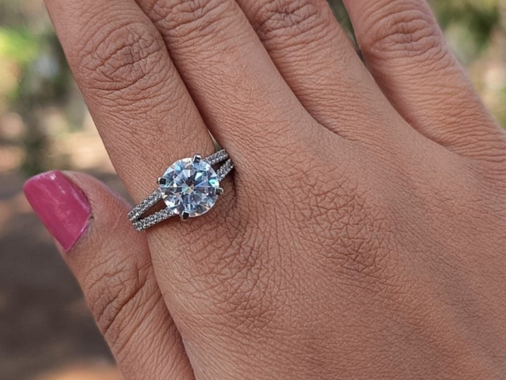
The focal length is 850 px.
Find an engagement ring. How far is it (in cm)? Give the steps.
Pixel: (184, 189)
Endpoints: (132, 223), (229, 160)
Apparent size = sqrt((229 - 132)**2 + (223 - 160)**2) = 116 px
Actual size ~ 1.8 cm
Distance = focal length * actual size / apparent size = 850 * 1.8 / 116 = 13.2 cm
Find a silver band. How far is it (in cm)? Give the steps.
Pixel: (172, 210)
Endpoints: (132, 223), (228, 157)
Apparent size = sqrt((228 - 132)**2 + (223 - 157)**2) = 116 px
Actual size ~ 1.9 cm
Distance = focal length * actual size / apparent size = 850 * 1.9 / 116 = 13.9 cm
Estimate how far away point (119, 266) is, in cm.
14.5
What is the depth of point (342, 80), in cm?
14.7
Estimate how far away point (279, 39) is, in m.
0.150
